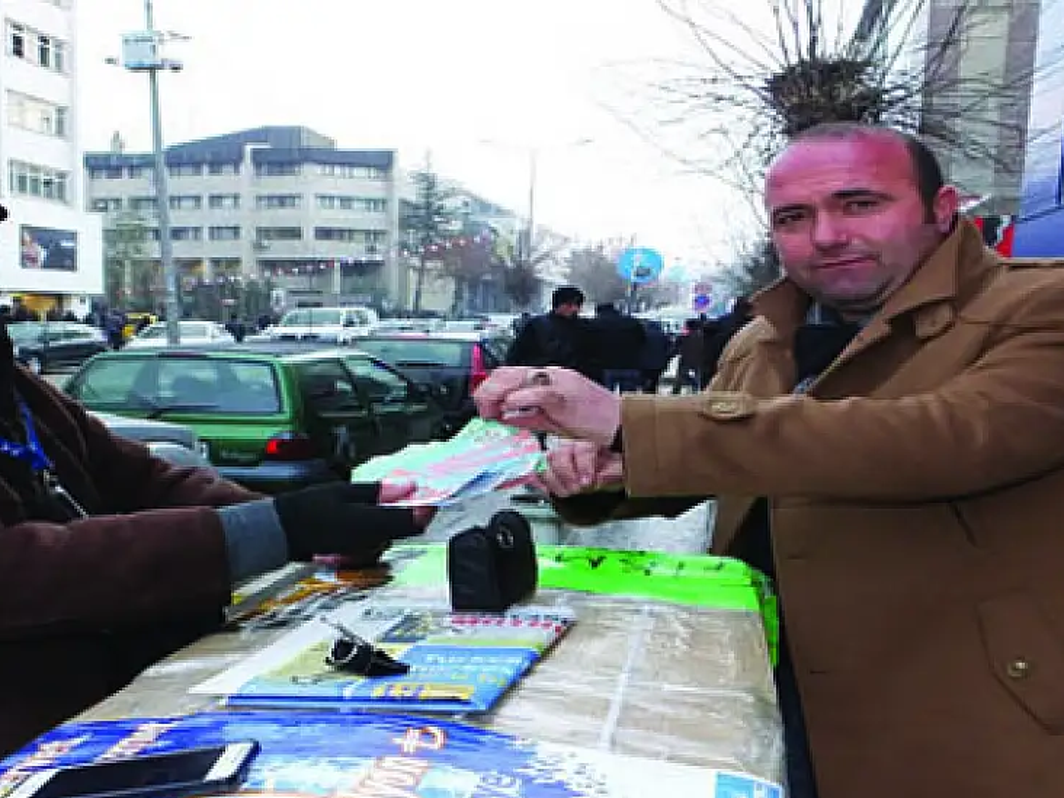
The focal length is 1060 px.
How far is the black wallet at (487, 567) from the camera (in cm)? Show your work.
Endpoints: (498, 511), (498, 612)
Real size ≈ 17.6 cm
Size in pixels = 612 - 511 = 101 px
Distance from the camera = focal length · real size / size in pixels = 1060 · 17.6 / 101 = 184.7 cm
